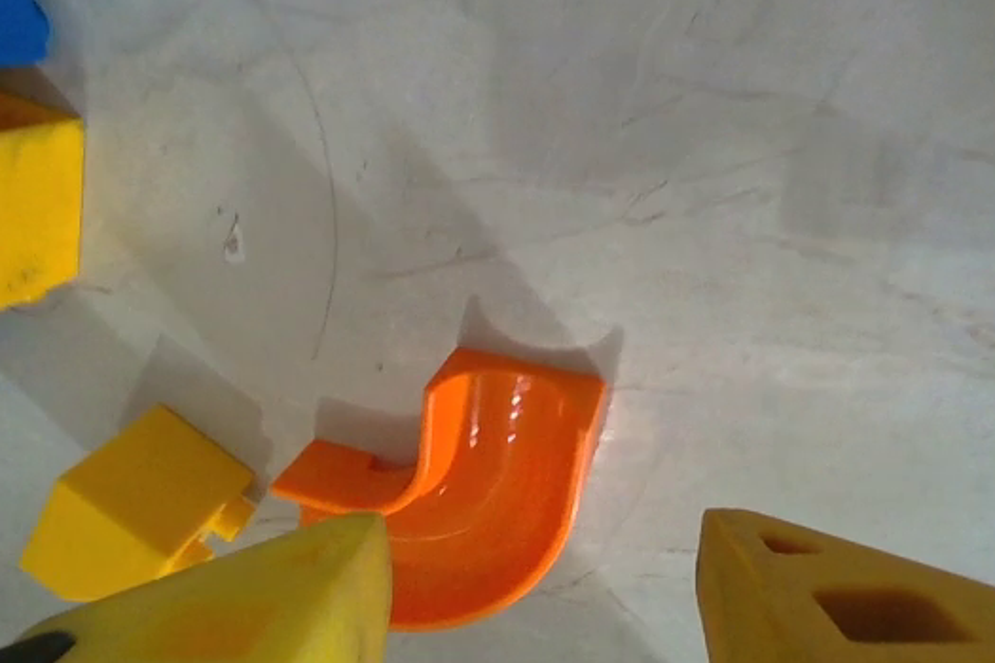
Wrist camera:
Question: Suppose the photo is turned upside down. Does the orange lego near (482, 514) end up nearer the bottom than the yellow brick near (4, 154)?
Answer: No.

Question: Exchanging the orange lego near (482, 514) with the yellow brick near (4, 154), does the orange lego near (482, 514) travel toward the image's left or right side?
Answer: Left.

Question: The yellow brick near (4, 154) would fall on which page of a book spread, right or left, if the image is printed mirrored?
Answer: Right.

